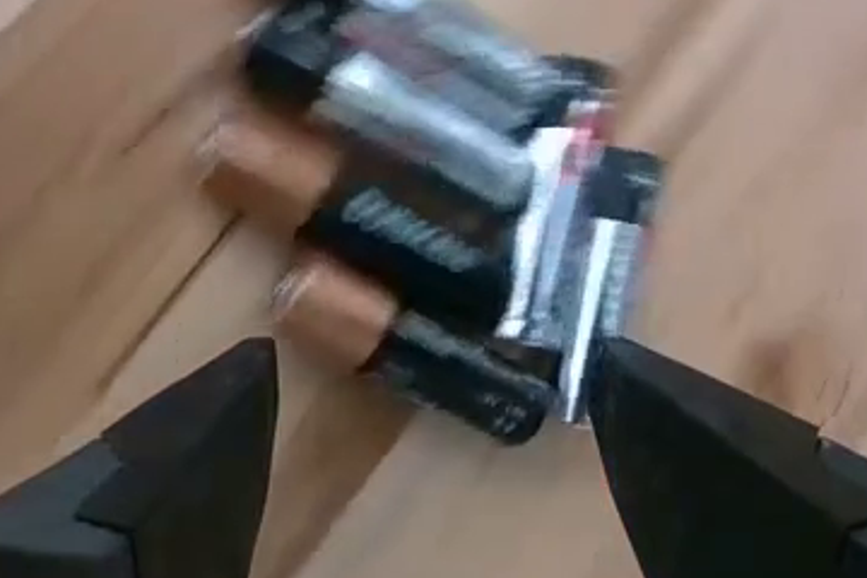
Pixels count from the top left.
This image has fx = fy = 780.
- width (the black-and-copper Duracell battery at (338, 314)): 1.2cm
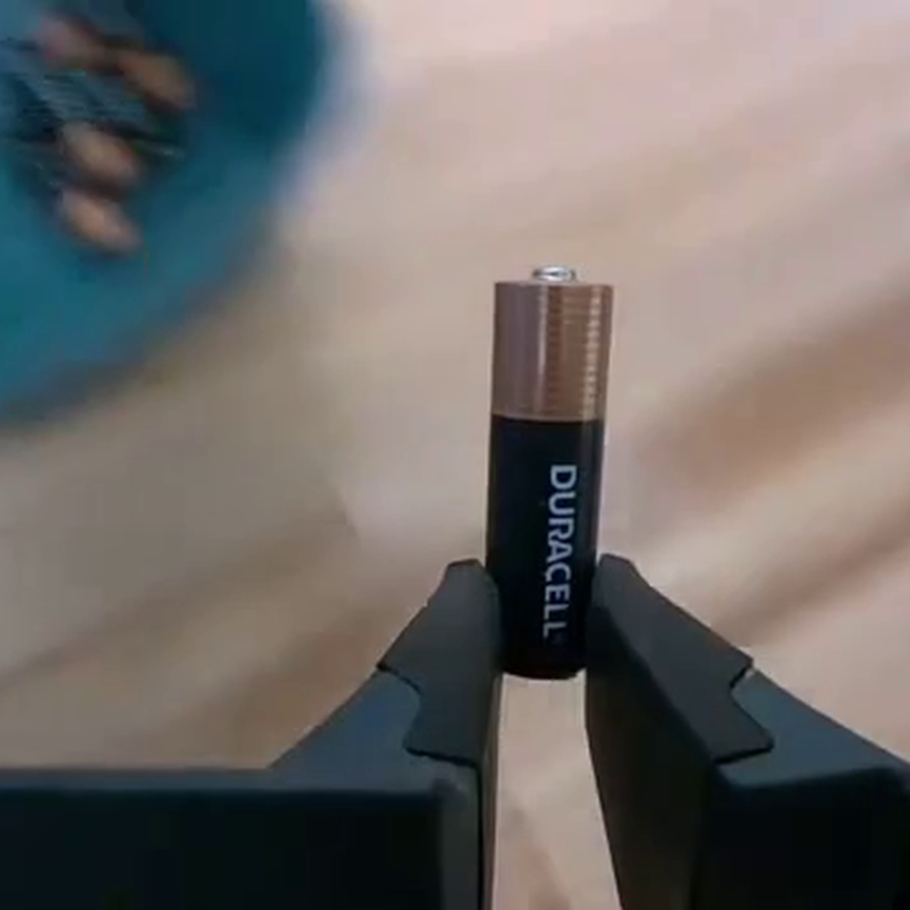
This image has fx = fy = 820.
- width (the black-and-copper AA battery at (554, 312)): 1.3cm
